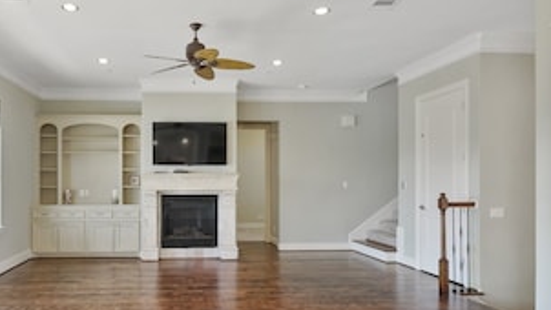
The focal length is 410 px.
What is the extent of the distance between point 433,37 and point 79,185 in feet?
17.8

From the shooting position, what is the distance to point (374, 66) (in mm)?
6030

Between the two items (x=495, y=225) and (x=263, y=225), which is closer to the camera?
(x=495, y=225)

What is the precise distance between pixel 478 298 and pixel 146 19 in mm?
4545

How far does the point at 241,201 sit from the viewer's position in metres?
8.52

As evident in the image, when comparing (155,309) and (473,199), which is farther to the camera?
(473,199)

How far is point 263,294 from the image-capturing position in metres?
4.31

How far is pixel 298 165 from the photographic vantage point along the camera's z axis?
7.32 metres

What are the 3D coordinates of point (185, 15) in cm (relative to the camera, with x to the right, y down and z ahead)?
(-88, -127, 378)

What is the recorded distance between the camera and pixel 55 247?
19.2 ft

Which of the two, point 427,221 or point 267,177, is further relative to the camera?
point 267,177

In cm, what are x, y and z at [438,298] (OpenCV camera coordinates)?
(160, 150, 453)

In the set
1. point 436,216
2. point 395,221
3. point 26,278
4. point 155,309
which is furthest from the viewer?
point 395,221

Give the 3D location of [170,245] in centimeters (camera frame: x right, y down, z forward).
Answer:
(-172, 144, 618)

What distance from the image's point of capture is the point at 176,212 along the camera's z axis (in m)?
6.26

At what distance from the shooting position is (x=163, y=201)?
244 inches

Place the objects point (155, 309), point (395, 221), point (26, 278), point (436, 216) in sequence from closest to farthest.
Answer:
point (155, 309), point (26, 278), point (436, 216), point (395, 221)

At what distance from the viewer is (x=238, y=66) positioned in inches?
168

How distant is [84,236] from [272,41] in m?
4.08

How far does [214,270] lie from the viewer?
539 cm

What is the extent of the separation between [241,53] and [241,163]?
3.86m

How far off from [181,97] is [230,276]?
2830mm

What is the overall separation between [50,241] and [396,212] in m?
5.77
